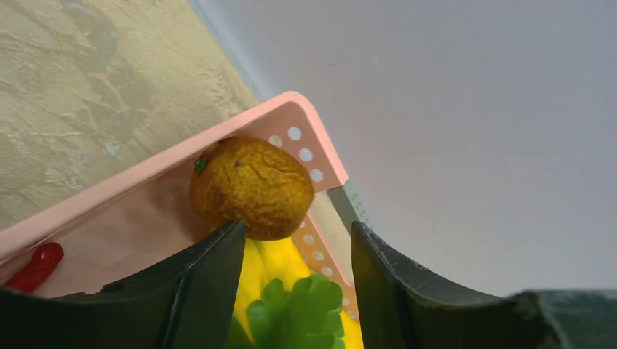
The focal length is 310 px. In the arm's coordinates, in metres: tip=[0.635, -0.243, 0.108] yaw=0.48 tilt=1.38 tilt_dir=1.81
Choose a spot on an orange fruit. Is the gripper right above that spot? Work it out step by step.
Orange fruit: pixel (251, 189)
Spot straight below the gripper: (271, 233)
Error right in the image ≈ -0.018 m
Error up in the image ≈ 0.017 m
Image right, in the arm's axes = (cos(yaw), sin(yaw)) = (cos(0.48), sin(0.48)) = (0.887, 0.462)
Image up, in the arm's axes = (-sin(yaw), cos(yaw)) = (-0.462, 0.887)
Move = error right × image right + error up × image up = -0.018 × (0.887, 0.462) + 0.017 × (-0.462, 0.887) = (-0.024, 0.007) m
Target = tip + move = (0.635, -0.243) + (-0.024, 0.007) = (0.611, -0.236) m
Length of the move = √((-0.024)² + 0.007²) = 0.025 m
Lined up (within 0.02 m)? 0.025 ≥ 0.02, so no
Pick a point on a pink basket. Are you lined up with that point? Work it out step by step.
Pink basket: pixel (291, 120)
Spot straight below the gripper: (271, 233)
Error right in the image ≈ 0.005 m
Error up in the image ≈ 0.067 m
Image right, in the arm's axes = (cos(yaw), sin(yaw)) = (cos(0.48), sin(0.48)) = (0.887, 0.462)
Image up, in the arm's axes = (-sin(yaw), cos(yaw)) = (-0.462, 0.887)
Move = error right × image right + error up × image up = 0.005 × (0.887, 0.462) + 0.067 × (-0.462, 0.887) = (-0.027, 0.062) m
Target = tip + move = (0.635, -0.243) + (-0.027, 0.062) = (0.608, -0.181) m
Length of the move = √((-0.027)² + 0.062²) = 0.068 m
Lined up (within 0.02 m)? 0.068 ≥ 0.02, so no
